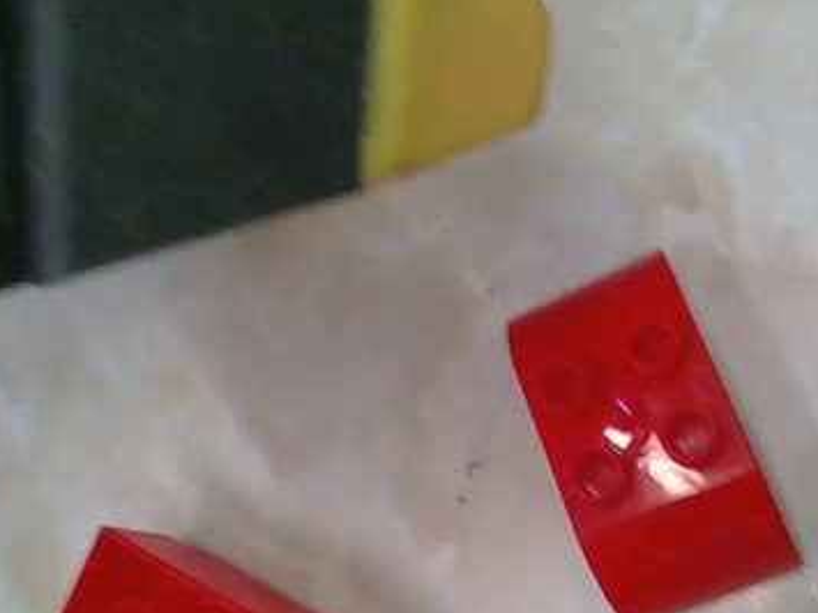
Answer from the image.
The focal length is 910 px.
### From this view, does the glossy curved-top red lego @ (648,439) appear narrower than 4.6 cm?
yes

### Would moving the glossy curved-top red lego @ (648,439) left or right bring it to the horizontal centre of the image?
left

